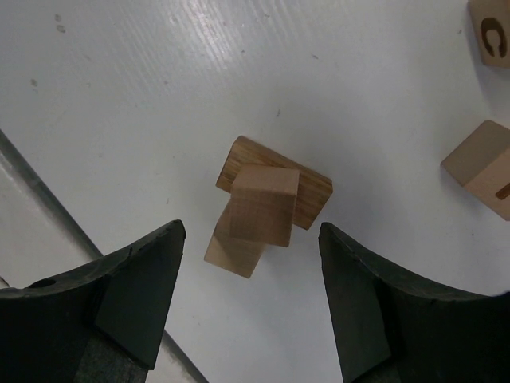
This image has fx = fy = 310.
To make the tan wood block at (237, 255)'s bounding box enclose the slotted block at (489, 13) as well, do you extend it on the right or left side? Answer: right
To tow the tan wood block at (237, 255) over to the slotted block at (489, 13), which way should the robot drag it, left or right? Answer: right
